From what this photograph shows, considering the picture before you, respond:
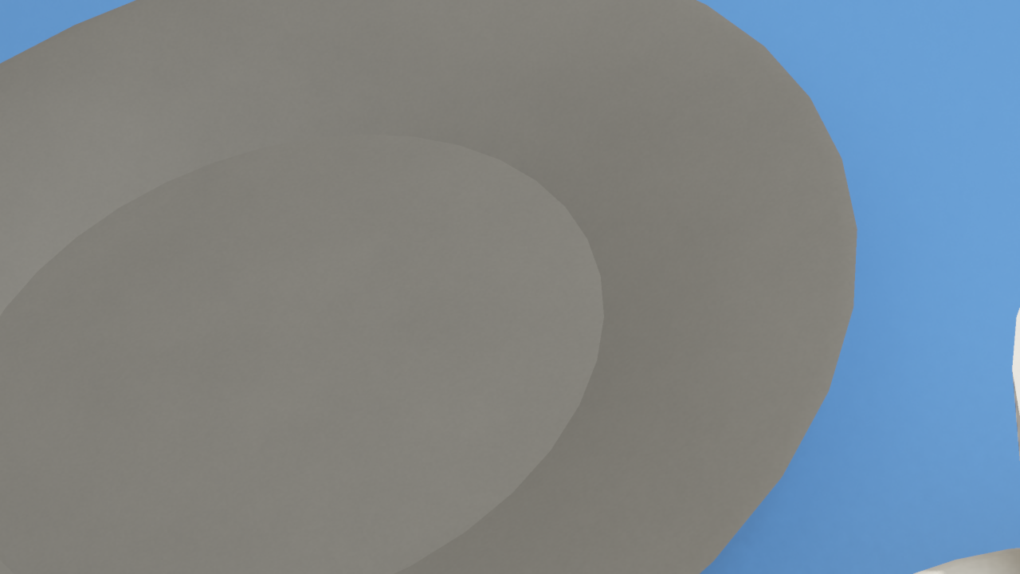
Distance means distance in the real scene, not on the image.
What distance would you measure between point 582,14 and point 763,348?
0.327 feet

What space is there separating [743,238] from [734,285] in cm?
1.1

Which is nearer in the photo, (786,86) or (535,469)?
(535,469)

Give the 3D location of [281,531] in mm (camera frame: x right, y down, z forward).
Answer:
(-37, 39, 352)

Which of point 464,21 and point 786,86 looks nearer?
point 786,86

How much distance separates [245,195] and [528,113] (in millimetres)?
56

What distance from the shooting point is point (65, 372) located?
391mm

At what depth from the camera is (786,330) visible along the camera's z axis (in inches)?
13.56

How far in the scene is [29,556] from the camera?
36.0 cm

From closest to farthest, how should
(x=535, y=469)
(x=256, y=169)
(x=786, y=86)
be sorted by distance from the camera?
(x=535, y=469) → (x=786, y=86) → (x=256, y=169)

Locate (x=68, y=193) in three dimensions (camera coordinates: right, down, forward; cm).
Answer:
(-8.6, -1.8, 42.4)

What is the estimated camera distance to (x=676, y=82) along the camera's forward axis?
1.305 ft

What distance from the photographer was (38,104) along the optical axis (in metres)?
0.436

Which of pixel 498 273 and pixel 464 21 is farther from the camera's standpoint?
pixel 464 21

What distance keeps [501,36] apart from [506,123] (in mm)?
21

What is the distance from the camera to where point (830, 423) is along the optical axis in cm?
34.9

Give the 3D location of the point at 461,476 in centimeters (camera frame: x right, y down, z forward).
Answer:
(-0.8, 3.1, 35.2)

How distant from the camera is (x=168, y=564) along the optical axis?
352 millimetres

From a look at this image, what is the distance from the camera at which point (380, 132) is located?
0.422 metres

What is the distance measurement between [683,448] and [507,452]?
33mm

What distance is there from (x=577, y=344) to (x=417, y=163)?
0.205ft

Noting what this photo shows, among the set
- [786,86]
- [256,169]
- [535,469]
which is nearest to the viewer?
[535,469]

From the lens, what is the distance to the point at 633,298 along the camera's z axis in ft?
1.215
